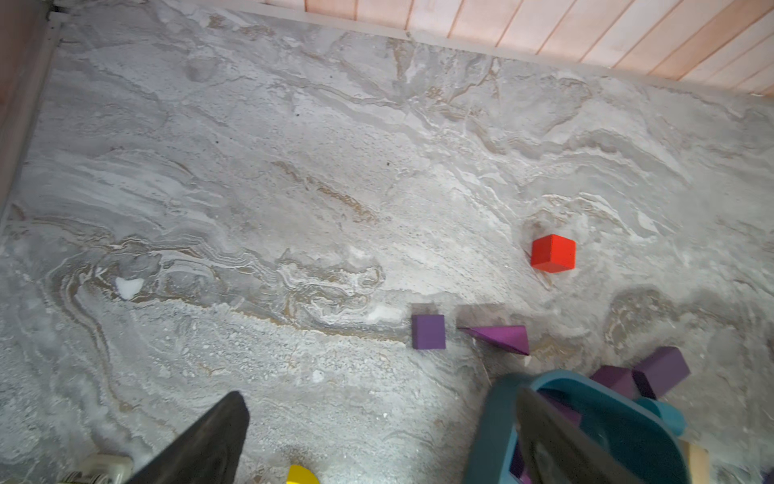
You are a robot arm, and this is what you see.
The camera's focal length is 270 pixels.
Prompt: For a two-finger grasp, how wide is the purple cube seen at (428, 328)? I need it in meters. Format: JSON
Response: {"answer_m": 0.031}

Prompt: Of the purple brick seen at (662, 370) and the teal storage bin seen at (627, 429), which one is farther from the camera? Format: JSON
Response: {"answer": "purple brick"}

